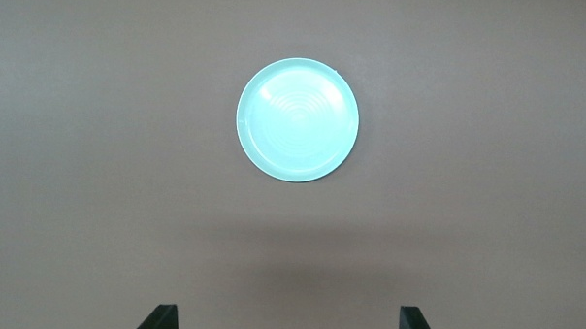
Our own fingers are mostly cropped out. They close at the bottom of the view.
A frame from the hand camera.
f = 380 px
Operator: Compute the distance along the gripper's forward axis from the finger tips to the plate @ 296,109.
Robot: 42.3 cm.
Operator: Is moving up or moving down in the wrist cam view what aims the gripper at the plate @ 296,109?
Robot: Up.
